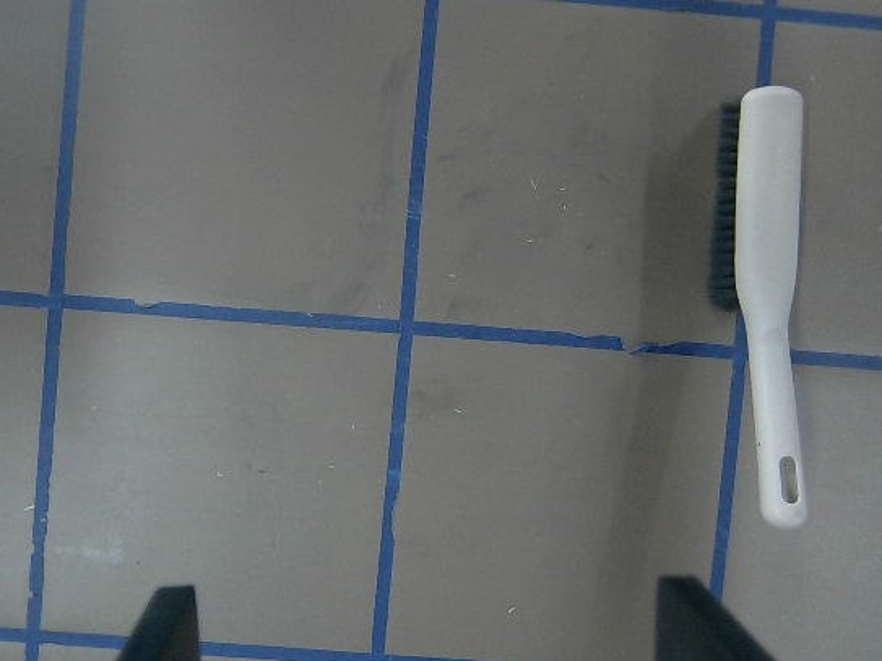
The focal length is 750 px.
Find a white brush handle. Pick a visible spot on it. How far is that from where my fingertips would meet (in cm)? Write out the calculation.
Where the fingertips would meet: pixel (421, 598), depth ≈ 16.0 cm
White brush handle: pixel (772, 109), depth ≈ 47.2 cm
Forward = object depth − fingertip depth = 47.2 − 16.0 = 31.2 cm
Right of the fingertips ≈ 24.4 cm
Down from the fingertips ≈ -19.5 cm
Straight-line distance = √(forward² + right² + down²) = √(31.2² + 24.4² + (-19.5)²) = 44.1 cm
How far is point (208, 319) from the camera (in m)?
0.52
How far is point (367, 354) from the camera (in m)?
0.53
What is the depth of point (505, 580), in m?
0.53
